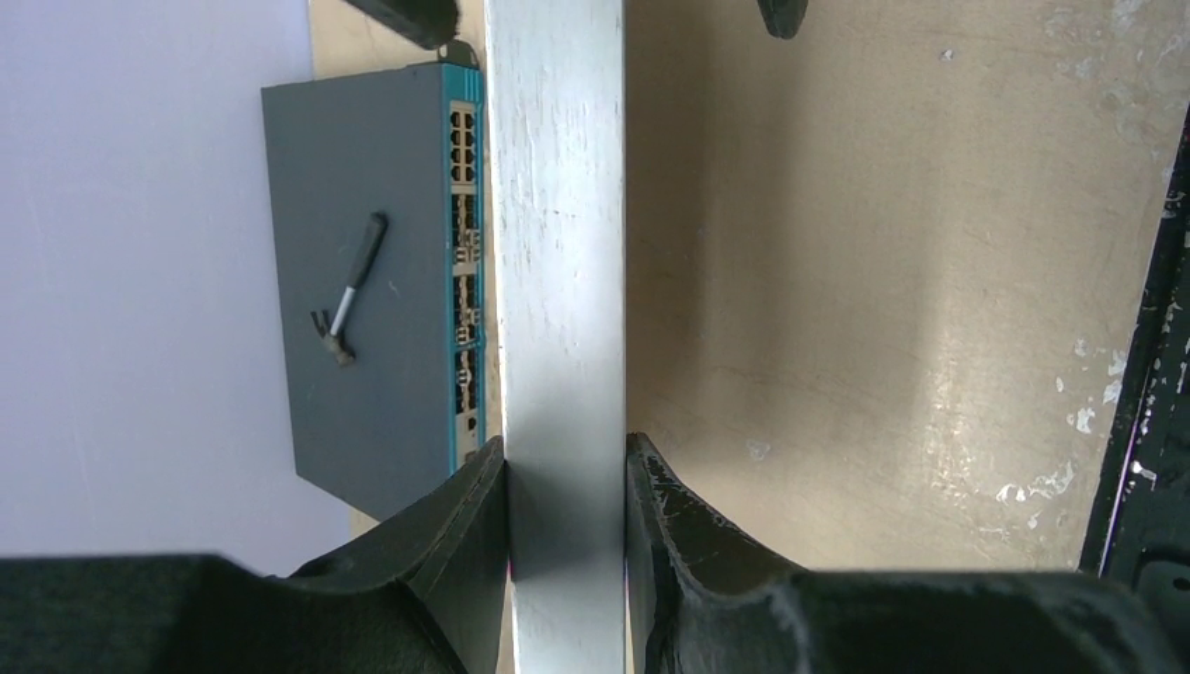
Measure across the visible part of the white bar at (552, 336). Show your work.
Real size ≈ 2.5 cm
Endpoints: (498, 338), (623, 335)
Apparent size = √((623 − 498)² + (338 − 335)²) = 125 px
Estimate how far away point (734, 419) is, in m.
0.42
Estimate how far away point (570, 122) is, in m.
0.11
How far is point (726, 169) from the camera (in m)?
0.39
